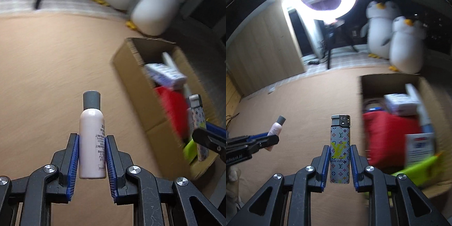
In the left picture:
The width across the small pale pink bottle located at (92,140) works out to 2 cm.
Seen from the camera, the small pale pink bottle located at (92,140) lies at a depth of 11 cm.
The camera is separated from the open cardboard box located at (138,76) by 23 cm.
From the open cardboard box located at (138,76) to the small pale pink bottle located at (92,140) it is 16 cm.
